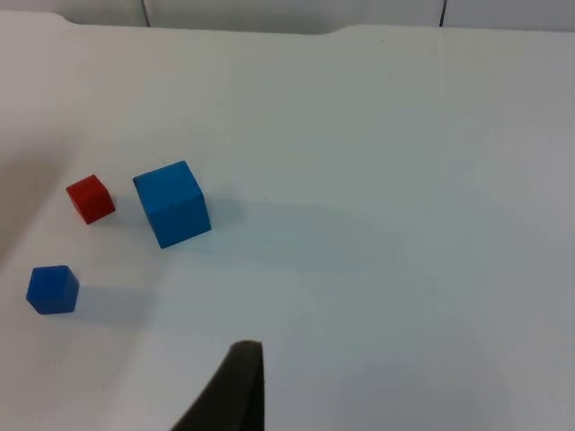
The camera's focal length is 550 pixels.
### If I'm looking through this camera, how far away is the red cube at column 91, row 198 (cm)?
50.0

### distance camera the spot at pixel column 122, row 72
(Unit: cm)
67.3

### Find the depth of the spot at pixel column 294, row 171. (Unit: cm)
55.1

